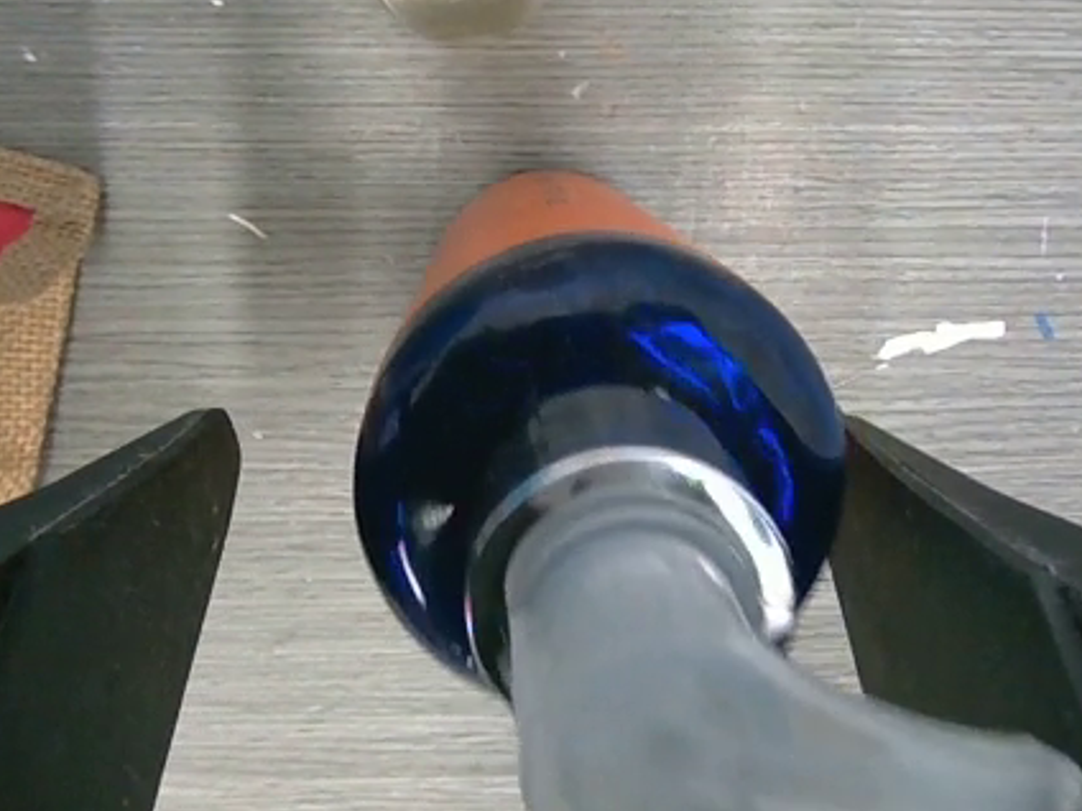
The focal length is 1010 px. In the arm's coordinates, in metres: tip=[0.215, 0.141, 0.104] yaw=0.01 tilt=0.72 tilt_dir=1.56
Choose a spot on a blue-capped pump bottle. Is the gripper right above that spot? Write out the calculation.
Blue-capped pump bottle: at (603, 439)
Where the gripper would land: (520, 437)
Error right in the image ≈ 0.008 m
Error up in the image ≈ 0.015 m
Image right, in the arm's axes = (cos(yaw), sin(yaw)) = (cos(0.01), sin(0.01)) = (1.000, 0.010)
Image up, in the arm's axes = (-sin(yaw), cos(yaw)) = (-0.010, 1.000)
Move = error right × image right + error up × image up = 0.008 × (1.000, 0.010) + 0.015 × (-0.010, 1.000) = (0.008, 0.015) m
New position = tip + move = (0.215, 0.141) + (0.008, 0.015) = (0.223, 0.156) m
Distance to move = √(0.008² + 0.015²) = 0.017 m
Lined up (within 0.02 m)? 0.017 < 0.02, so yes
